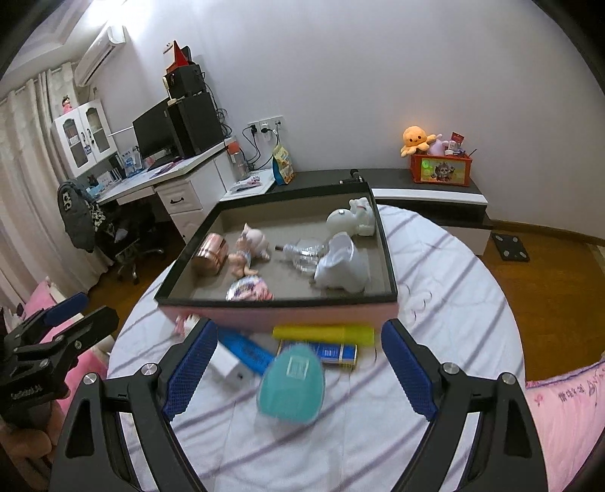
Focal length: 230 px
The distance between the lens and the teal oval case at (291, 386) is 16.3cm.
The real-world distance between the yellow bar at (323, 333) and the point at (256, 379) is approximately 8.2cm.
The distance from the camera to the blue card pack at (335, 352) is 20.5cm.
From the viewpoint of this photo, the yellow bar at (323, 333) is 21.5cm away.
